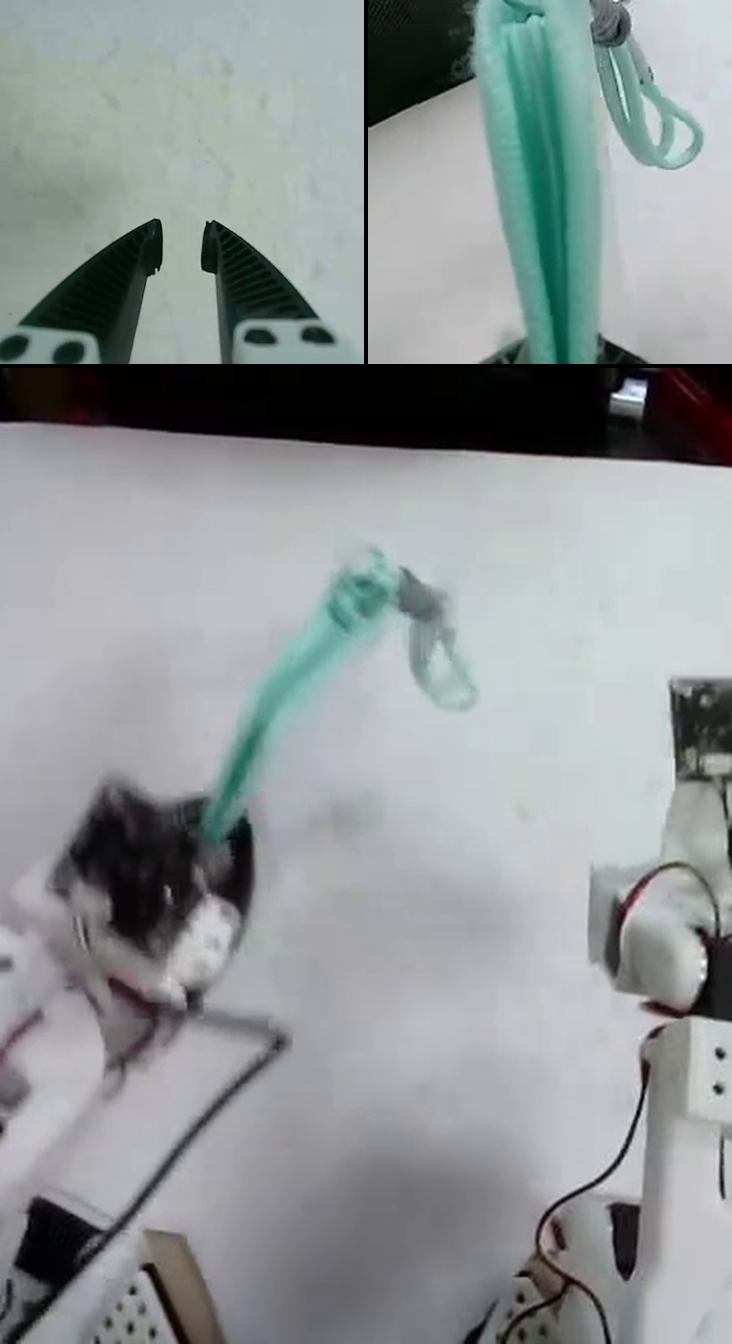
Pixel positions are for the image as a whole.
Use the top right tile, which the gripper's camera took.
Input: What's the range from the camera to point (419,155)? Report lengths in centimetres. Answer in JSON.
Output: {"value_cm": 50.0}
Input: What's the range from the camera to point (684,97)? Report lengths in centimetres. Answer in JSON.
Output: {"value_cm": 46.7}
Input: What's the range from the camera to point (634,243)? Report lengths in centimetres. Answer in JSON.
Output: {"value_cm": 38.6}
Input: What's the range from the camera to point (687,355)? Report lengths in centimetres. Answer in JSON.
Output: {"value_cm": 32.5}
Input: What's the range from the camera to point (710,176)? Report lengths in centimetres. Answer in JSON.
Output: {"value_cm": 40.7}
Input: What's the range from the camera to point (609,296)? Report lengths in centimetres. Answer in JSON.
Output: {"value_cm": 36.3}
